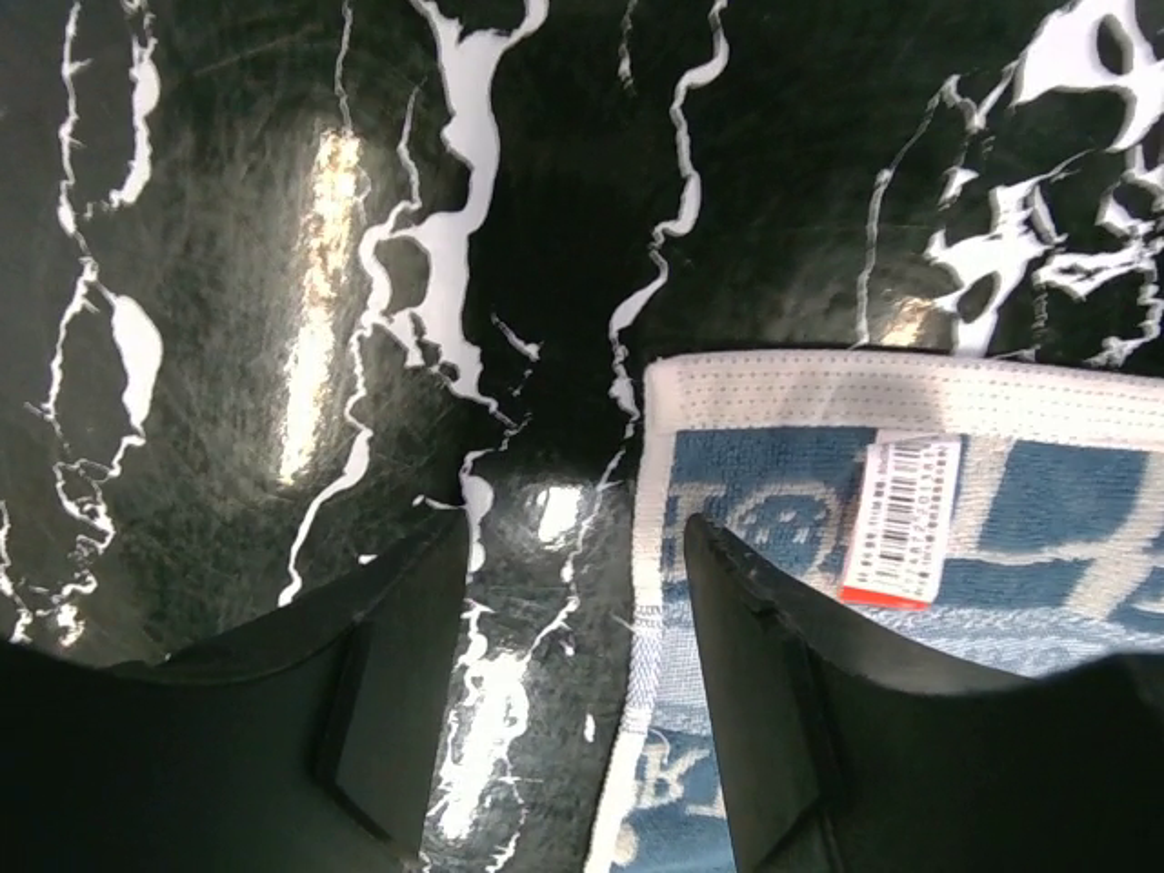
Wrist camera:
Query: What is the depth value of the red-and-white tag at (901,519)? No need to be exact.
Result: It's roughly 14 cm from the lens.
